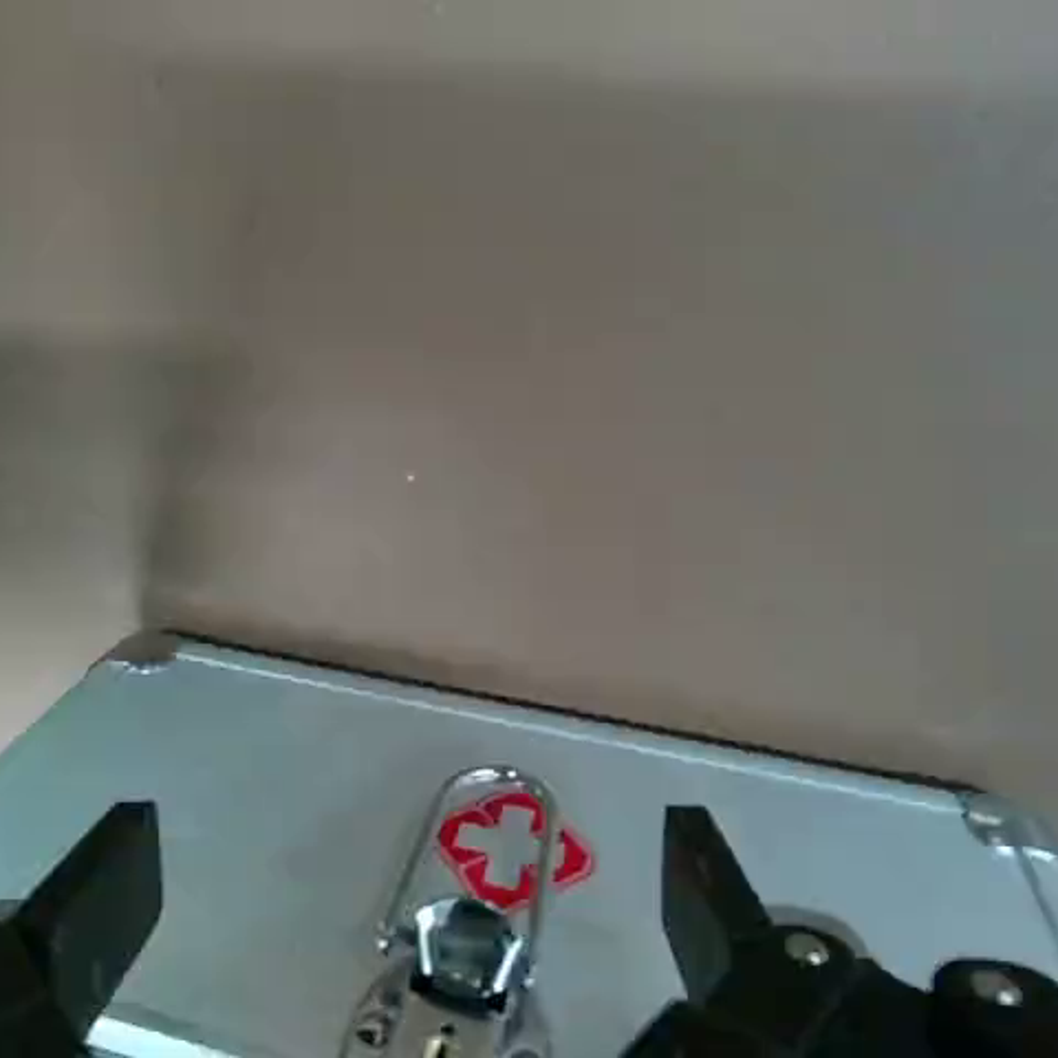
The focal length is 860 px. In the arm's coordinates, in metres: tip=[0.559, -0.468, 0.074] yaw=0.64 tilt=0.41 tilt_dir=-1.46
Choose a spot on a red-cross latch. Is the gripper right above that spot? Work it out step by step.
Red-cross latch: at (499, 847)
Spot straight below the gripper: (498, 602)
Error right in the picture ~ 0.011 m
Error up in the picture ~ -0.027 m
Picture right, in the arm's axes = (cos(yaw), sin(yaw)) = (cos(0.64), sin(0.64)) = (0.802, 0.597)
Picture up, in the arm's axes = (-sin(yaw), cos(yaw)) = (-0.597, 0.802)
Move = error right * picture right + error up * picture up = 0.011 * (0.802, 0.597) + (-0.027) * (-0.597, 0.802) = (0.025, -0.015) m
Target = tip + move = (0.559, -0.468) + (0.025, -0.015) = (0.584, -0.483) m
Distance to move = sqrt(0.025**2 + (-0.015)**2) = 0.029 m
Lined up (within 0.02 m)? 0.029 >= 0.02, so no
